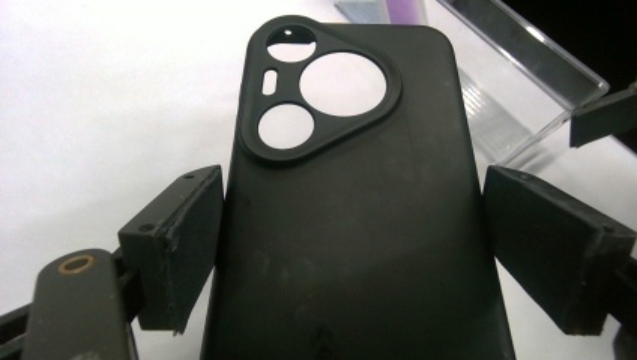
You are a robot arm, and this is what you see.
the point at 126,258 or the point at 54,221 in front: The point at 126,258.
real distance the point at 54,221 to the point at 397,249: 0.157 m.
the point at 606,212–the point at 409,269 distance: 0.331 m.
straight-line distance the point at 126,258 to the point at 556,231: 0.085 m.
